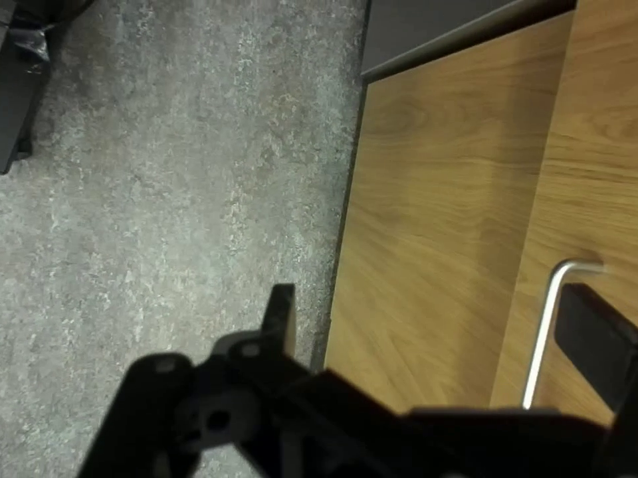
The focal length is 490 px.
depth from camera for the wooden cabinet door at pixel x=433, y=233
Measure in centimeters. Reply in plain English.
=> The wooden cabinet door at pixel x=433, y=233 lies at roughly 54.7 centimetres from the camera.
